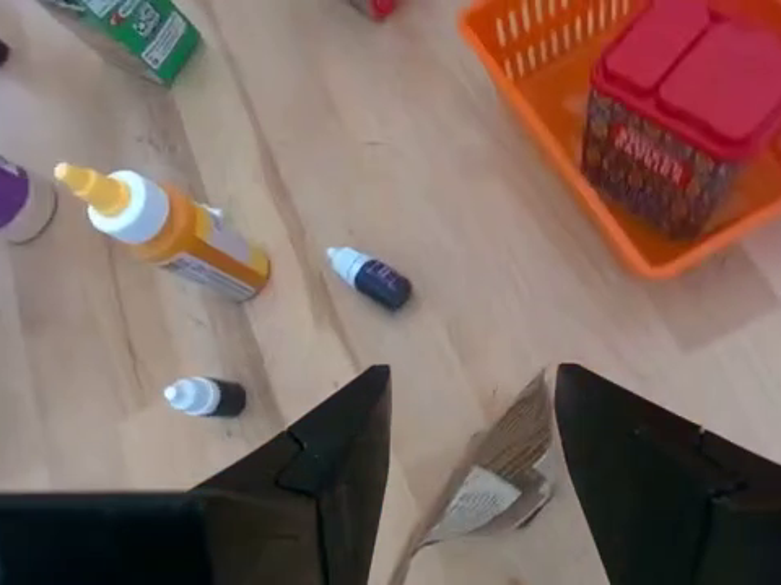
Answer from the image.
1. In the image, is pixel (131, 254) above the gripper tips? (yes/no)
Yes.
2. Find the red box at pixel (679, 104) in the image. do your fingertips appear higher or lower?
In the image, the fingertips appear lower than the red box at pixel (679, 104).
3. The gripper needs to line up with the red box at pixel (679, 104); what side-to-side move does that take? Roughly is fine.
It's 8 cm right.
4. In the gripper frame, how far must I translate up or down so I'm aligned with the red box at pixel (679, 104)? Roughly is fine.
Go 5 cm up.
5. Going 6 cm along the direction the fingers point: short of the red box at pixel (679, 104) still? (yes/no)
yes
